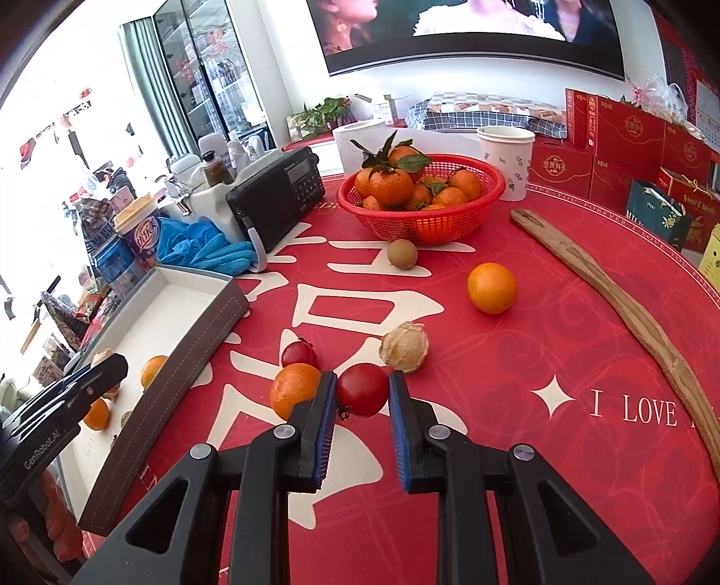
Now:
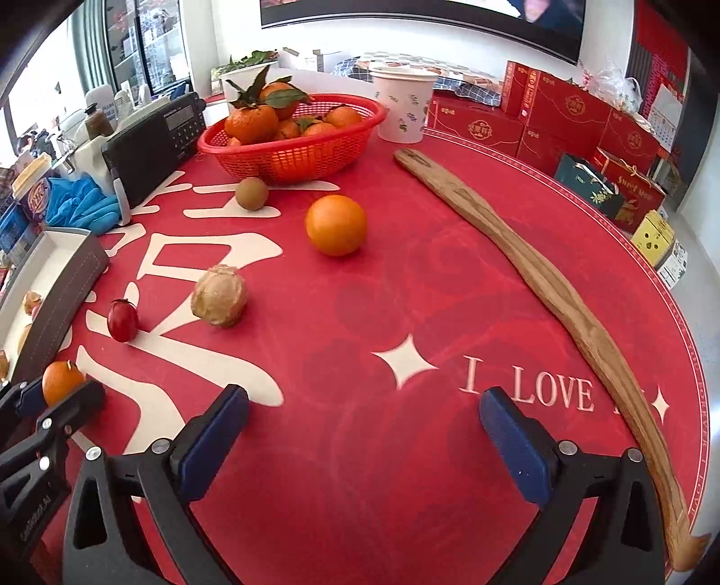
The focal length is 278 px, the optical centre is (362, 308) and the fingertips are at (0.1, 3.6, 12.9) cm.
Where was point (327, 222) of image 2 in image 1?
[488, 286]
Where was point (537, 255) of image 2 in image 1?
[635, 303]
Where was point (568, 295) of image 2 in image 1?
[658, 335]
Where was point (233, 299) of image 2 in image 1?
[423, 351]
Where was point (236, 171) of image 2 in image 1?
[380, 231]
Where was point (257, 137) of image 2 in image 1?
[398, 199]
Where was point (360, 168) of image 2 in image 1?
[487, 230]
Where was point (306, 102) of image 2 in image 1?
[428, 165]
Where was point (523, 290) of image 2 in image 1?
[626, 334]
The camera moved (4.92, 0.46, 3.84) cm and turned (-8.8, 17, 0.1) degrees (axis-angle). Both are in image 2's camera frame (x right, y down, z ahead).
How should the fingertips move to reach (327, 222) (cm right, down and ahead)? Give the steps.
In image 1: (488, 286)
Lens distortion: too large to triangulate
Depth by eye ≈ 14.1 cm
Right of the camera = (x - centre x) × depth / focal length = (327 - 362) × 14.1 / 278 = -1.8 cm
Down from the camera = (y - centre y) × depth / focal length = (222 - 308) × 14.1 / 278 = -4.4 cm
Offset = (right, down, depth) - fingertips = (-1.8, -4.4, 14.1) - (0.1, 3.6, 12.9) = (-1.9, -8.0, 1.2) cm
Would closing now pinch that exact spot? no
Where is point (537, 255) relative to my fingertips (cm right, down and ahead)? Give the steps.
In image 1: (635, 303)
Lens distortion: too large to triangulate
Depth by eye ≈ 15.5 cm
Right of the camera ≈ 11.5 cm
Down from the camera ≈ -3.5 cm
Offset = (right, down, depth) - fingertips = (11.5, -3.5, 15.5) - (0.1, 3.6, 12.9) = (11.4, -7.1, 2.6) cm
Would closing now pinch that exact spot? no
